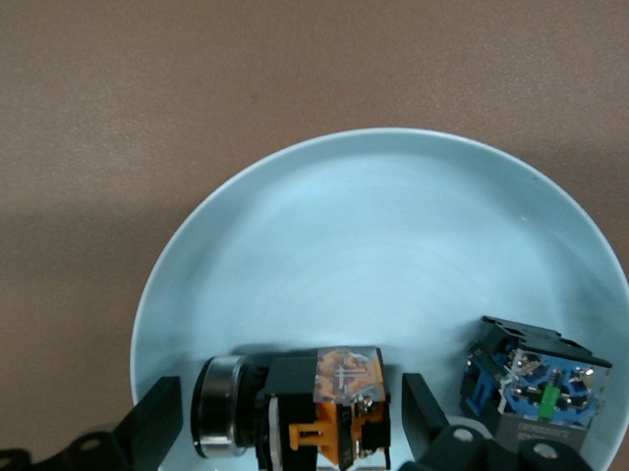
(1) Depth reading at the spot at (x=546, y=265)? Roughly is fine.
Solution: 14 cm.
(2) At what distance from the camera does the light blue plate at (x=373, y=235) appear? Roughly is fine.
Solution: 15 cm.
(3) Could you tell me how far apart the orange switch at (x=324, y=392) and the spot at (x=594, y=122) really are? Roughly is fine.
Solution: 14 cm.
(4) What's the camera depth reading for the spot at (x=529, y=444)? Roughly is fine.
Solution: 10 cm.
